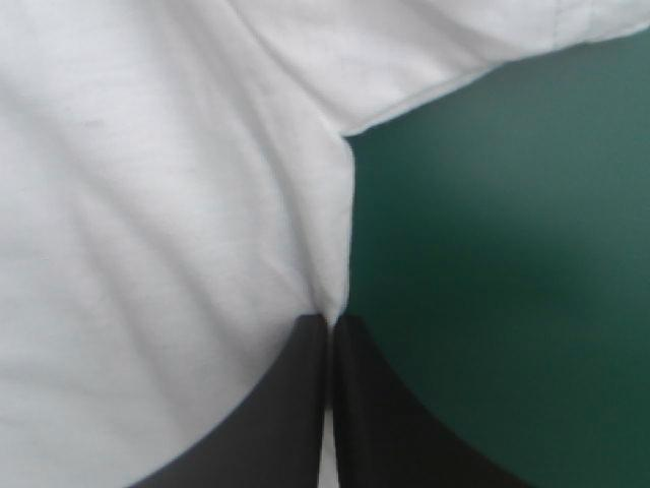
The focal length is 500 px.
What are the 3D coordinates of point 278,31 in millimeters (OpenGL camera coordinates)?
(-8, 34, -90)

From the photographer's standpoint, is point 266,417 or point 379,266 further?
point 379,266

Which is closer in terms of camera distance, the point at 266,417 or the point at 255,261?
the point at 266,417

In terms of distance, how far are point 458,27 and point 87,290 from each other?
9.2 centimetres

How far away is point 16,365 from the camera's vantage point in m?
0.12

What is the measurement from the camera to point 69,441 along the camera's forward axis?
127mm

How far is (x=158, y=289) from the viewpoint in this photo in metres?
0.11

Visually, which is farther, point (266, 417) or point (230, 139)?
point (230, 139)

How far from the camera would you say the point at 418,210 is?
3.84 inches

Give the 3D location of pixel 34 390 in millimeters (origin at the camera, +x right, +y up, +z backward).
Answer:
(-69, -41, -121)

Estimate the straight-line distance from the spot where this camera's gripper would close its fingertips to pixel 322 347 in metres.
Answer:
0.02

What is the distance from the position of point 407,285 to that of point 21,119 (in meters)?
0.08

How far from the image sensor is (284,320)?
112mm

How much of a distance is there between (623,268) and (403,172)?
0.05 metres

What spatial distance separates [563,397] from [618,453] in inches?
0.82

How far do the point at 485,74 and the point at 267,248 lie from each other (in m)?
0.05

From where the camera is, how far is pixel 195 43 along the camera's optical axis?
0.09 metres

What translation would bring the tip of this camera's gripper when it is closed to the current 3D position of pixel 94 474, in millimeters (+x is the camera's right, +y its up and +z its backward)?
(-60, -33, -8)

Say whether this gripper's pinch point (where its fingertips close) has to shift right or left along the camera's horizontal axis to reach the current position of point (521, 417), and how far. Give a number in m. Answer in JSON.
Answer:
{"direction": "right", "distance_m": 0.042}

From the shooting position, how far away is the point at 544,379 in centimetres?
10.7

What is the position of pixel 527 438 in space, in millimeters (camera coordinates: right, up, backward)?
(45, -49, -113)

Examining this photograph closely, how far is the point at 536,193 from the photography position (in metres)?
0.09

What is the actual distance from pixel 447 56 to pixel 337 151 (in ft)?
0.09

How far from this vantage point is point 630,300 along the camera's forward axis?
99mm

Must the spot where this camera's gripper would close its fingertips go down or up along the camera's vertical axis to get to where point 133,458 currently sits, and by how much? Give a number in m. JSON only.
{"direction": "down", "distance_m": 0.028}
